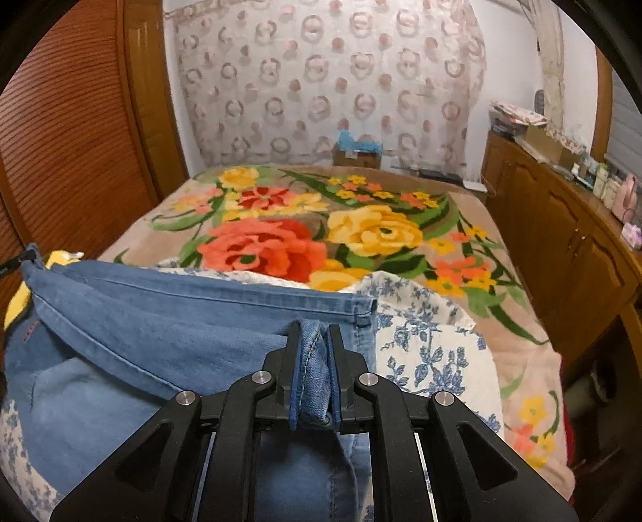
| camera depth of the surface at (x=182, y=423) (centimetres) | 5 |
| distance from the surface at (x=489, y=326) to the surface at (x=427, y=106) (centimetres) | 150 |
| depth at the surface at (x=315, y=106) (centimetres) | 146 |
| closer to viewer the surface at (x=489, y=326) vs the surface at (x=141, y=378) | surface at (x=141, y=378) |
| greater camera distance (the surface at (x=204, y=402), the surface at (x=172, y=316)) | surface at (x=172, y=316) |
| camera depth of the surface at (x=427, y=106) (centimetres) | 128 |
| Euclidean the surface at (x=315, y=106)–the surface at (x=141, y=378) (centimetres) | 179 |
